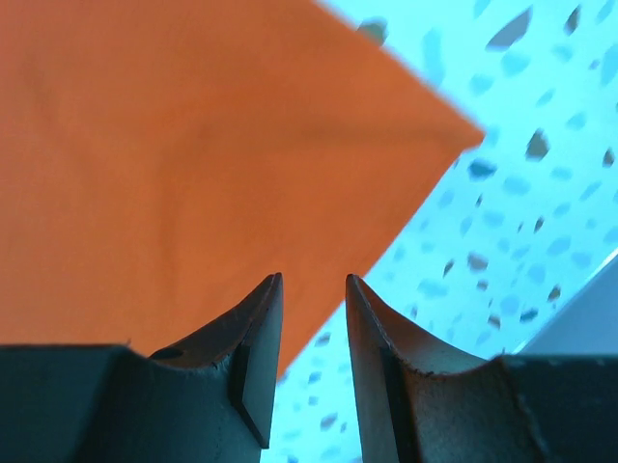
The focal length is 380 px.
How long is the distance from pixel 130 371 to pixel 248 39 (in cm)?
19.4

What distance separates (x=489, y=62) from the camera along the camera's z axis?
0.21m

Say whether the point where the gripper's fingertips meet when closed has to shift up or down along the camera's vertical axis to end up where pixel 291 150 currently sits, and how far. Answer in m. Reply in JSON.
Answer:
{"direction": "up", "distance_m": 0.068}

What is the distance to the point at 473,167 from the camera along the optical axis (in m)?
0.24

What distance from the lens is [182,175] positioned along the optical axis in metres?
0.22

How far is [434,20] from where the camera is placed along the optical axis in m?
0.20

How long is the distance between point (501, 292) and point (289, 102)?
0.22m

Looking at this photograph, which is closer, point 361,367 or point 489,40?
point 361,367

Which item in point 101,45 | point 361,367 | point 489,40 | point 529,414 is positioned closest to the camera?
point 529,414

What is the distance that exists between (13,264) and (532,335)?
15.34 inches

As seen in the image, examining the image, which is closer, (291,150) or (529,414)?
(529,414)

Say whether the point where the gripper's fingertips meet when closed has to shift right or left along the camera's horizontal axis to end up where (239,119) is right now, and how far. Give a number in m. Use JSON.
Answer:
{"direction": "left", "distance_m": 0.041}

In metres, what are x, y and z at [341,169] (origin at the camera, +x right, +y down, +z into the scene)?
(0.015, -0.042, 0.232)

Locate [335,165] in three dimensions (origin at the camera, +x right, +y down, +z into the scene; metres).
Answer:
(0.011, -0.044, 0.230)

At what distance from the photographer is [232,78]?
0.655 ft

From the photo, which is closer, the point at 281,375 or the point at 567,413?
the point at 567,413

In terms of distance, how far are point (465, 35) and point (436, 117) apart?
0.147 ft

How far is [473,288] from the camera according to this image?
29.0cm

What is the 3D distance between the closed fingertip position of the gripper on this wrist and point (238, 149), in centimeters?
10.6

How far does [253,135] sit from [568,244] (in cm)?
24.3

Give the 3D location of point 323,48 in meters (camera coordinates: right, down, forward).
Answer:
(0.003, -0.099, 0.199)

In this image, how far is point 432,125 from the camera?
0.23m

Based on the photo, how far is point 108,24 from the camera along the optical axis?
0.18 m

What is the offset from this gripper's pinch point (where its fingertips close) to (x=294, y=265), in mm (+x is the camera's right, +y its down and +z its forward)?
(-13, 1, 109)

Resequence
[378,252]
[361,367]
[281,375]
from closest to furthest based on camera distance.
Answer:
[361,367] → [378,252] → [281,375]

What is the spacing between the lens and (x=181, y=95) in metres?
0.20

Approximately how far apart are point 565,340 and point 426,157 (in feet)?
0.74
